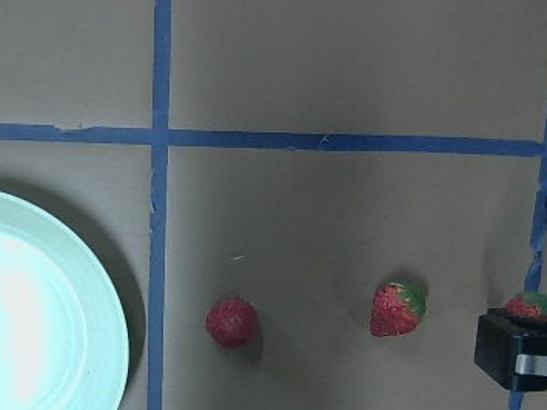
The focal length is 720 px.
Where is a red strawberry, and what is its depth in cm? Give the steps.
Position in the image: (398, 304)
Endpoints: (397, 282), (397, 335)
Apparent size = 335 - 282 = 53 px
Actual size ≈ 3.2 cm
Depth = focal length · actual size / apparent size = 720 · 3.2 / 53 = 43.5 cm
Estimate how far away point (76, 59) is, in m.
0.42
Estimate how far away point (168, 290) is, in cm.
45.4
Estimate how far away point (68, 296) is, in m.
0.45
